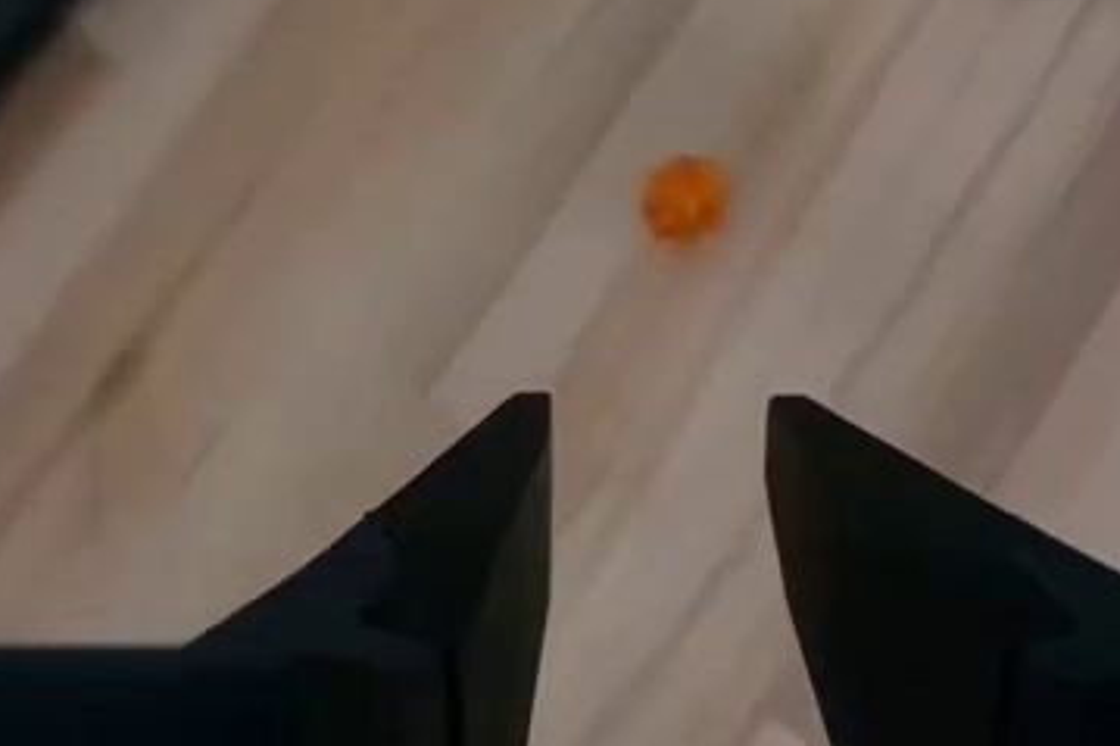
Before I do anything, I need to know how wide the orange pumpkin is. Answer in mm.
About 22mm, judging by the image.
